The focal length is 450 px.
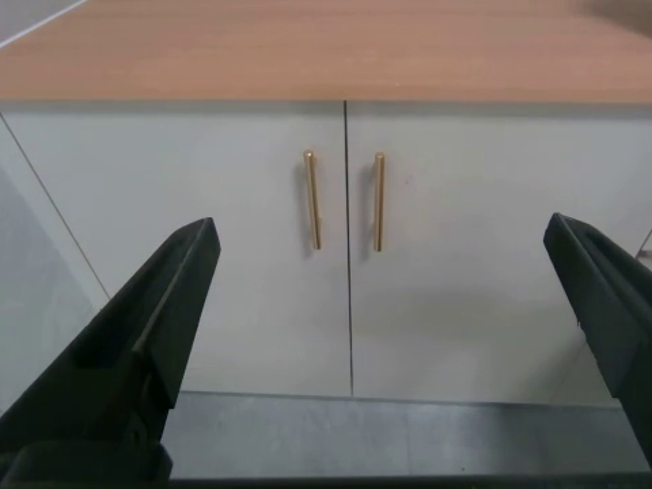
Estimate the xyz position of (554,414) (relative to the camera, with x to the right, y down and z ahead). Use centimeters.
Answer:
(53.7, 40.1, 99.1)

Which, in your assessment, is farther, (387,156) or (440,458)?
(440,458)

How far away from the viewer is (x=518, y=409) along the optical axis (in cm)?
100.9

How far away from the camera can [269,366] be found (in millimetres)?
887

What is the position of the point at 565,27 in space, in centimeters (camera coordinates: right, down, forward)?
(35.4, -32.1, 62.8)

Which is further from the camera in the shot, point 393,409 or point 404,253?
point 393,409

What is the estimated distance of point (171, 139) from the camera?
21.17 inches

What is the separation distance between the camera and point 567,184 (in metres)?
0.534

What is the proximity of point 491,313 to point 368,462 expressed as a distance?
18.60 inches

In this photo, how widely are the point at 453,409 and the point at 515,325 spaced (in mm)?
378

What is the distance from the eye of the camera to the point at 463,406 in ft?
3.366

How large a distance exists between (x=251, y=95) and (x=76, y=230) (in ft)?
1.189

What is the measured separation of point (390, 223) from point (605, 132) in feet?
0.915

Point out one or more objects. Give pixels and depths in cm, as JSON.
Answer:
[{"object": "cabinet doors", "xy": [347, 204], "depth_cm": 59.1}]

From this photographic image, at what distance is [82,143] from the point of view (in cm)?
55.4

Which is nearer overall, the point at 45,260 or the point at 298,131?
the point at 298,131

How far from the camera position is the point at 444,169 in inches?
21.13

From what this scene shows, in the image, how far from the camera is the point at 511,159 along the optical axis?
1.700 ft
